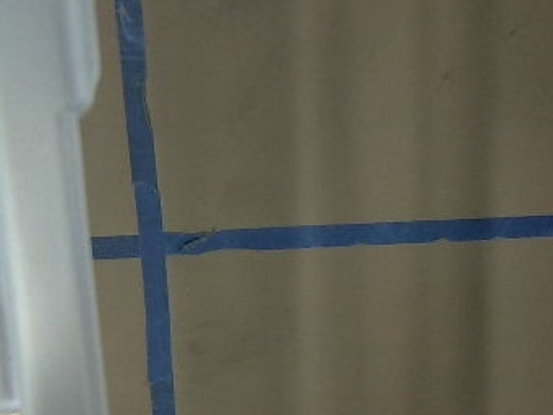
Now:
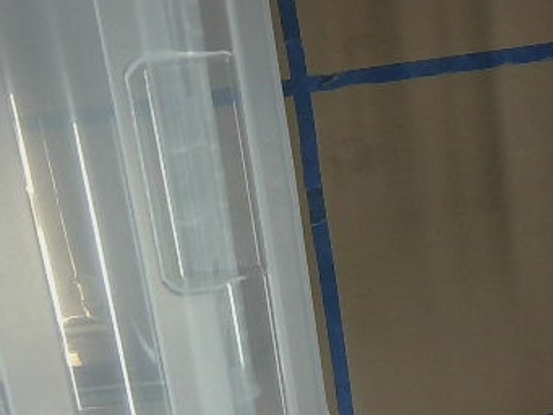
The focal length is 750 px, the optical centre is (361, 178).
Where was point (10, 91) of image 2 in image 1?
out of view
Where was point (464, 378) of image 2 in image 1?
out of view
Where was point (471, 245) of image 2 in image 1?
out of view
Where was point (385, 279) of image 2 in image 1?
out of view
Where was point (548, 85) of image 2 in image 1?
[497, 270]
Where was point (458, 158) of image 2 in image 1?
[366, 355]
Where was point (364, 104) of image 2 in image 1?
[242, 277]
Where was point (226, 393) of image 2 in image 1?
out of view
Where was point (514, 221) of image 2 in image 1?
out of view
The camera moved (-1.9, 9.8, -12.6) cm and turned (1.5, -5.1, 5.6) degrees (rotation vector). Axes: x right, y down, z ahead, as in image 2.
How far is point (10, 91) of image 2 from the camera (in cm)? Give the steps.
In image 1: out of view, so can't triangulate
Estimated depth ≈ 39.3 cm
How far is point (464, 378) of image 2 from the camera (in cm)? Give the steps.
In image 1: out of view, so can't triangulate
Estimated depth ≈ 48.7 cm
